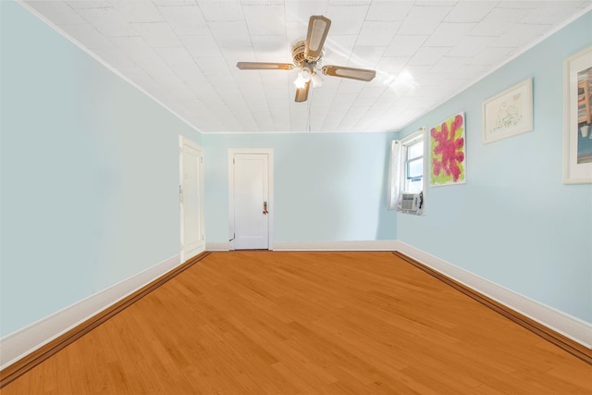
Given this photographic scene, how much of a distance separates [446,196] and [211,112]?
12.9ft

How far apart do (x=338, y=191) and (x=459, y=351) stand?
12.4 ft

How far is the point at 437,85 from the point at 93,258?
4365 mm

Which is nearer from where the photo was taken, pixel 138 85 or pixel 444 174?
pixel 138 85

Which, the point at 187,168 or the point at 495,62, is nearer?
the point at 495,62

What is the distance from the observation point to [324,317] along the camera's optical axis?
2293 millimetres

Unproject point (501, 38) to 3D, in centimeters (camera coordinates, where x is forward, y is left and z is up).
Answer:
(217, -184, 143)

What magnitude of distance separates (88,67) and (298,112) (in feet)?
8.70

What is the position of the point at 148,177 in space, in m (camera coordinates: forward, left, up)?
(3.30, 2.01, 0.28)

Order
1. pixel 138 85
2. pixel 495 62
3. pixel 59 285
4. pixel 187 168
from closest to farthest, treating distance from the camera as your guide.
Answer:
1. pixel 59 285
2. pixel 495 62
3. pixel 138 85
4. pixel 187 168

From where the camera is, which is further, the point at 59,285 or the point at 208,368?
the point at 59,285

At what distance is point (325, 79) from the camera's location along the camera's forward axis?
9.43ft

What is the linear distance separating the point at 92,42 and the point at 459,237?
467 cm

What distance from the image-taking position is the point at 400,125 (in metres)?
4.85

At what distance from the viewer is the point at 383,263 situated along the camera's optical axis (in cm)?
427

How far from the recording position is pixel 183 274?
3686mm

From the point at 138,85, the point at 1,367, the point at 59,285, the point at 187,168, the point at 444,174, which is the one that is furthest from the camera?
the point at 187,168

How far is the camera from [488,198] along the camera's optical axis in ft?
9.28

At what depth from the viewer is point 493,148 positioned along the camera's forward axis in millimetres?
2760

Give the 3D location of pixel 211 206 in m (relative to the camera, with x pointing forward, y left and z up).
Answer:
(5.30, 1.85, -0.20)

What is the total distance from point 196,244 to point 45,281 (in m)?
2.95

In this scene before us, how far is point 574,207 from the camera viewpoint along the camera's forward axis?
1.96 metres

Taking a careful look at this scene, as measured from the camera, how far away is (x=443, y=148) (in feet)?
12.1
